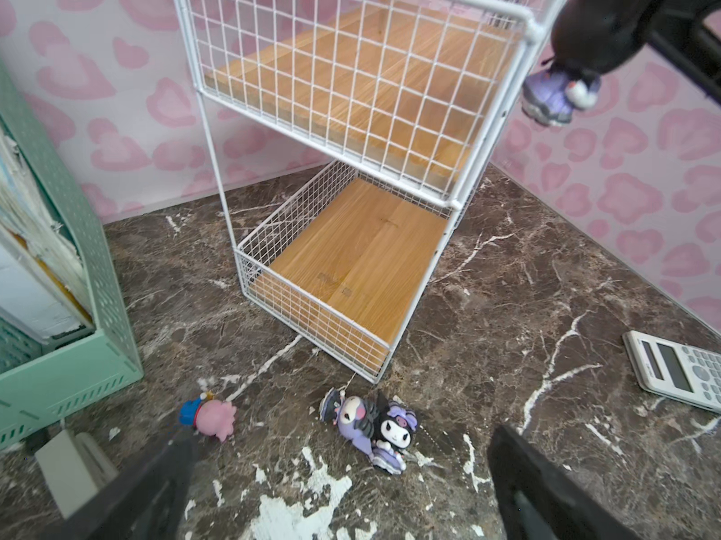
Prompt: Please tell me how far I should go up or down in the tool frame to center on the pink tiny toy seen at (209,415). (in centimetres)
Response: Shift 15.6 centimetres down.

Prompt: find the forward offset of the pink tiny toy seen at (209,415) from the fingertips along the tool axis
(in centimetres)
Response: 13.4 centimetres in the pointing direction.

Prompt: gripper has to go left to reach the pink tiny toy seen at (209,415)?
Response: yes

